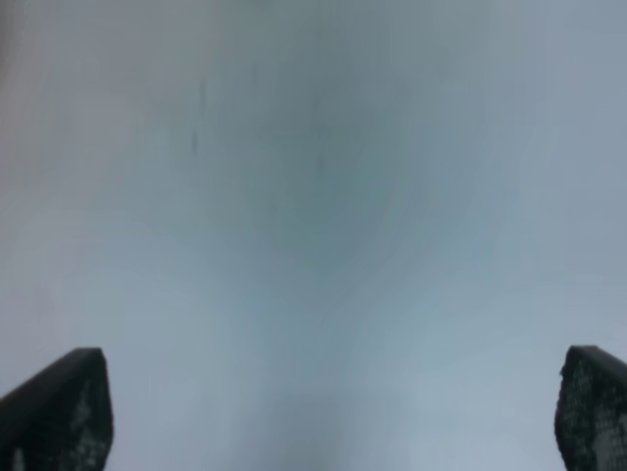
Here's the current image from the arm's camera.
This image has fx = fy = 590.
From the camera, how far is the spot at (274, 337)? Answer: 36.7 centimetres.
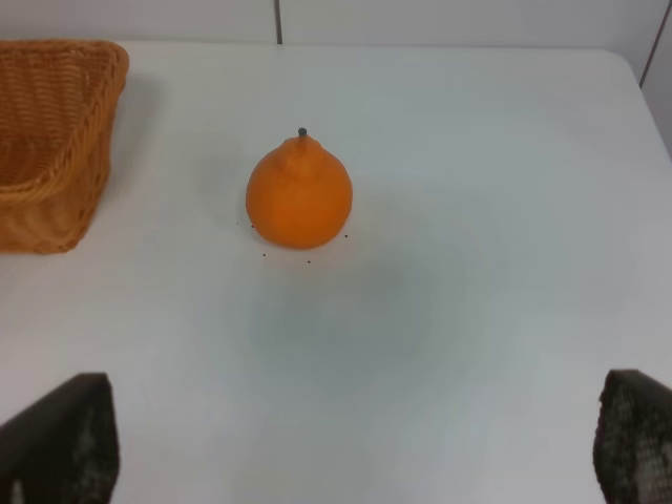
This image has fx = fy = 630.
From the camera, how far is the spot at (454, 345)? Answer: 42.8 centimetres.
